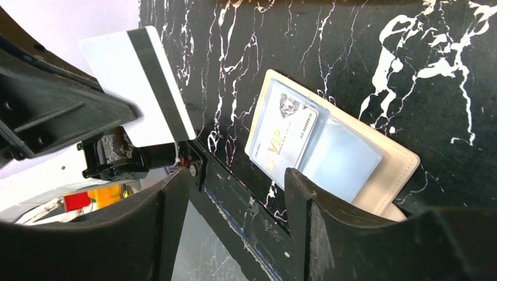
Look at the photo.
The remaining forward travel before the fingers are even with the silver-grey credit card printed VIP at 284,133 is seventy-nine millimetres.
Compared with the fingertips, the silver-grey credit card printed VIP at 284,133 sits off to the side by forty-three millimetres to the right.
